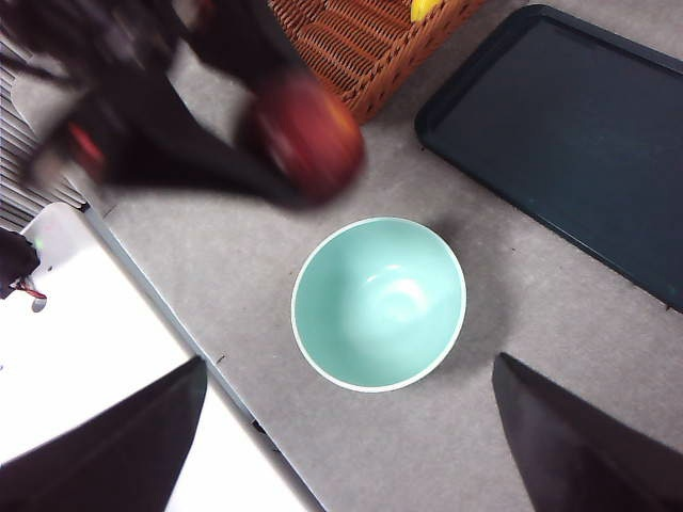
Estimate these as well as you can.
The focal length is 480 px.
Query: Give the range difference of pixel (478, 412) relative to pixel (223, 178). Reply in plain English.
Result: Along the optical axis, pixel (478, 412) is offset behind pixel (223, 178) by 14.7 cm.
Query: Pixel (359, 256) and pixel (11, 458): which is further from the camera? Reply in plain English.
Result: Between pixel (359, 256) and pixel (11, 458), the object deeper in the scene is pixel (11, 458).
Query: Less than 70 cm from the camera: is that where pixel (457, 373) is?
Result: Yes.
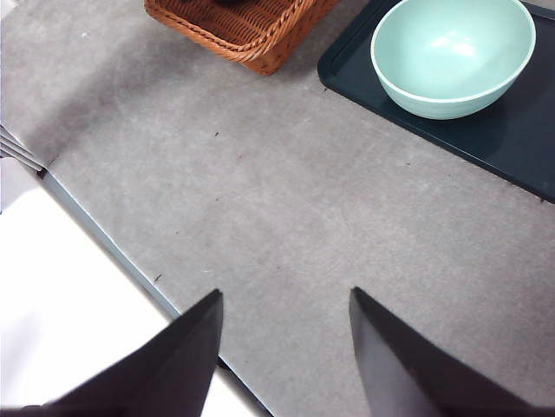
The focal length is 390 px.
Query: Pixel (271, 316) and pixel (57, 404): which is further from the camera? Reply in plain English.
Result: Between pixel (271, 316) and pixel (57, 404), the object deeper in the scene is pixel (271, 316).
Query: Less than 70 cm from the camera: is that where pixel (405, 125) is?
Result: Yes.
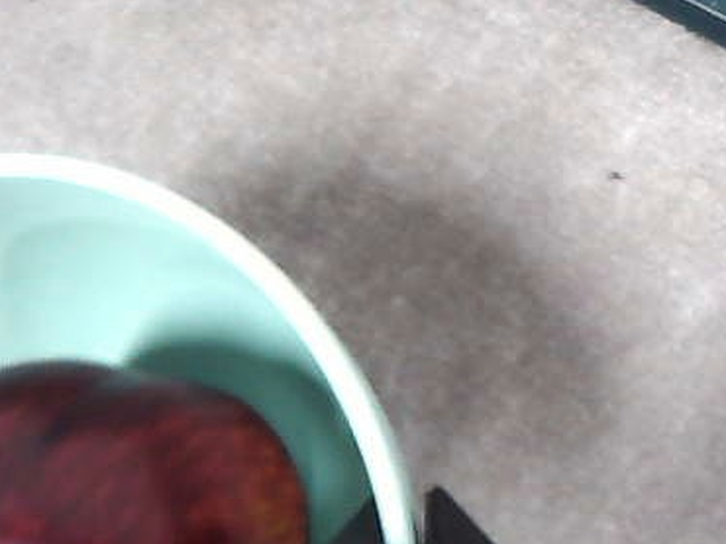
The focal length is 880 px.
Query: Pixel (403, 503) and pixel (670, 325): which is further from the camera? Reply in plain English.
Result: Between pixel (403, 503) and pixel (670, 325), the object deeper in the scene is pixel (670, 325).
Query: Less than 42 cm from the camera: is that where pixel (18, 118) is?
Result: Yes.
